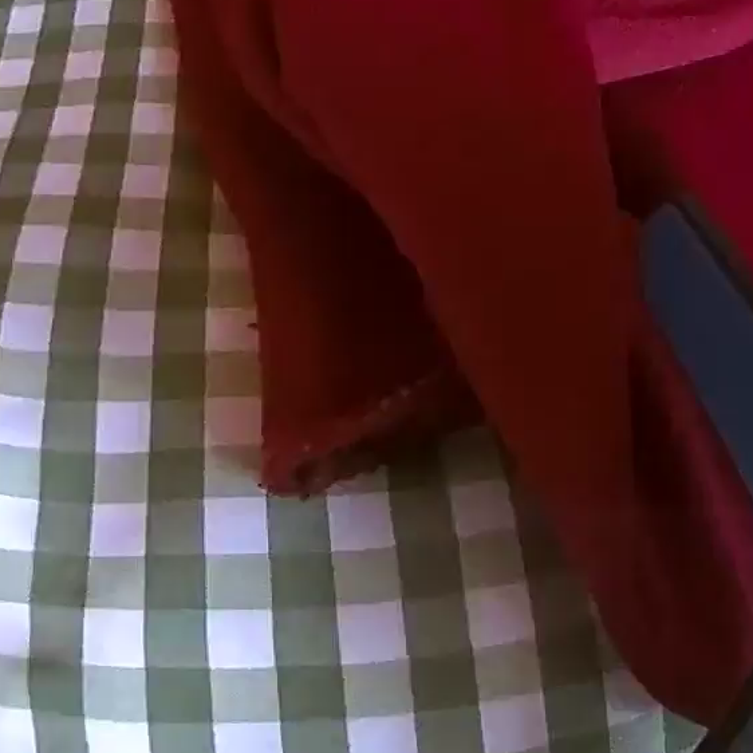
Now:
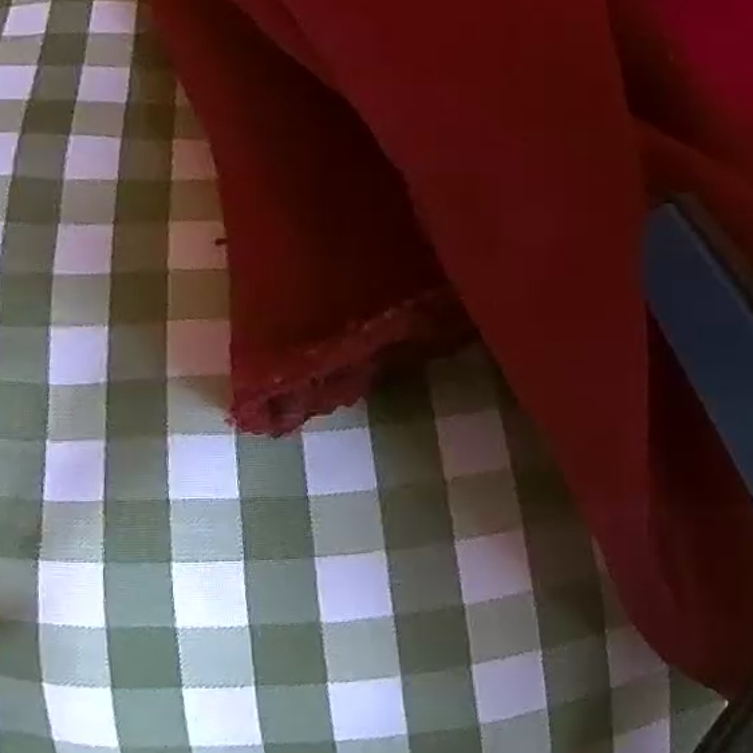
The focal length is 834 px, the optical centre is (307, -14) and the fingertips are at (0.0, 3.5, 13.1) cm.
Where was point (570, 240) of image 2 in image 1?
[560, 328]
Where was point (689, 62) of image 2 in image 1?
[683, 159]
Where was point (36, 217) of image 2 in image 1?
[83, 303]
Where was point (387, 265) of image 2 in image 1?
[404, 349]
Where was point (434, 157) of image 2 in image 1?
[441, 255]
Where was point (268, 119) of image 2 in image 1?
[296, 217]
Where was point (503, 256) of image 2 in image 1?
[501, 342]
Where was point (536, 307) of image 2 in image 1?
[530, 386]
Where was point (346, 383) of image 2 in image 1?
[368, 453]
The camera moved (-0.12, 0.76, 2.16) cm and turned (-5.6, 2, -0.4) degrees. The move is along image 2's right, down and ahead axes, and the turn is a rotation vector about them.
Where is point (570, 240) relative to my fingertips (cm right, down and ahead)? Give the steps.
Same point in image 1: (560, 328)
Lens distortion: too large to triangulate
Depth by eye ≈ 14.5 cm
Right of the camera ≈ 4.9 cm
Down from the camera ≈ 4.7 cm
From the fingertips = (right, down, depth) − fingertips = (4.9, 4.7, 14.5) − (0.0, 3.5, 13.1) = (4.9, 1.2, 1.4) cm
Would the fingertips close on that exact spot? maybe
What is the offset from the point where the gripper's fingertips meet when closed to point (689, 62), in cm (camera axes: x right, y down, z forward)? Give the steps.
Same point in image 1: (683, 159)
Lens distortion: too large to triangulate
Depth by eye ≈ 21.3 cm
Right of the camera ≈ 10.6 cm
Down from the camera ≈ 2.1 cm
From the fingertips = (right, down, depth) − fingertips = (10.6, 2.1, 21.3) − (0.0, 3.5, 13.1) = (10.6, -1.4, 8.2) cm
Would the fingertips close on that exact spot? no
